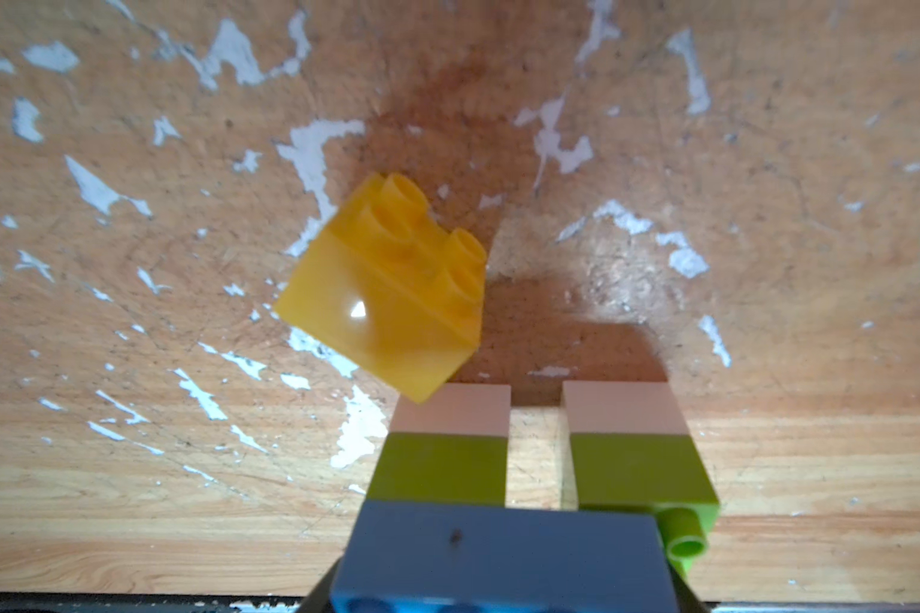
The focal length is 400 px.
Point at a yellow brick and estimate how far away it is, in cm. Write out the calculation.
Location: (380, 258)
Opposite edges: (319, 233), (480, 332)
Span in pixels = √((480 − 319)² + (332 − 233)²) = 189 px
Physical span ≈ 3.1 cm
Depth = focal length × physical span ÷ span in pixels = 400 × 3.1 ÷ 189 = 6.6 cm
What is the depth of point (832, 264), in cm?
9.7
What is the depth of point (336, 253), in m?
0.06
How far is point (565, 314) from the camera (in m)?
0.11
